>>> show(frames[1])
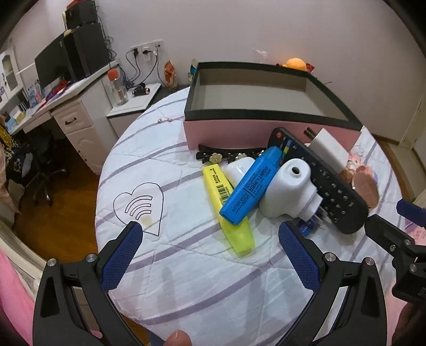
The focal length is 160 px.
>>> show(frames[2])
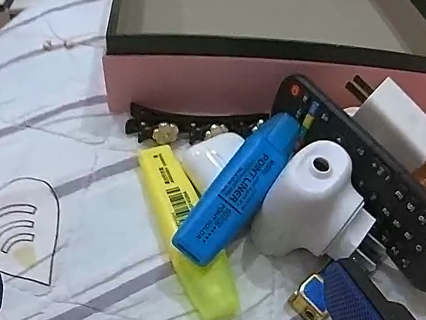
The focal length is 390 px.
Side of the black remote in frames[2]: right.
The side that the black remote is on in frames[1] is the right.
